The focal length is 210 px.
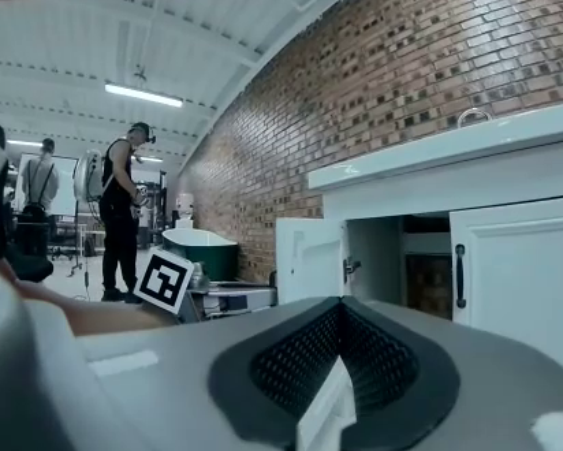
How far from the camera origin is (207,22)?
1730mm

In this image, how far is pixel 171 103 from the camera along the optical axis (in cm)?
295.9

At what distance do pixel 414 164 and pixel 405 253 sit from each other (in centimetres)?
57.4

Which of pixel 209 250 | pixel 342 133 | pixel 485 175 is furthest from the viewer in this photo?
pixel 209 250

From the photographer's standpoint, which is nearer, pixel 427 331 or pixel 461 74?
pixel 427 331

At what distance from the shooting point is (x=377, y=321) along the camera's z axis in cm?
8.1

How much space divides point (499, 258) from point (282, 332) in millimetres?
388

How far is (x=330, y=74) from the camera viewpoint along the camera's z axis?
1.141 meters

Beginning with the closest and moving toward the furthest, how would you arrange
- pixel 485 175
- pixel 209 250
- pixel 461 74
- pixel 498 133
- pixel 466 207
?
pixel 498 133, pixel 485 175, pixel 466 207, pixel 461 74, pixel 209 250

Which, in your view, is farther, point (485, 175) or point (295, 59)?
point (295, 59)

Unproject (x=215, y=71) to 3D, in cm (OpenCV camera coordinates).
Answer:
(-111.8, -221.6, 265.7)

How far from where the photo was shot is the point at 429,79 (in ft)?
2.016

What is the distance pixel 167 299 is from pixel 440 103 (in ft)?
3.444

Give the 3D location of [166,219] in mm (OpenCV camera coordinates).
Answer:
(-2524, -87, 4496)

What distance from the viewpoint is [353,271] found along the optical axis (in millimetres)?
555

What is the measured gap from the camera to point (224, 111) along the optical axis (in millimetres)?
3048

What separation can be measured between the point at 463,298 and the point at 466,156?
265mm

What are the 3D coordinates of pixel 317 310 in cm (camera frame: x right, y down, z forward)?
(1.6, 4.2, 9.9)

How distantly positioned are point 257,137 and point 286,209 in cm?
91.4

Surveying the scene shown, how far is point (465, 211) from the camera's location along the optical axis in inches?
10.71

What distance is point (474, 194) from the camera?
257 millimetres

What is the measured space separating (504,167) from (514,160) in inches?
0.83

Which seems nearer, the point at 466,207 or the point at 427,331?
the point at 427,331
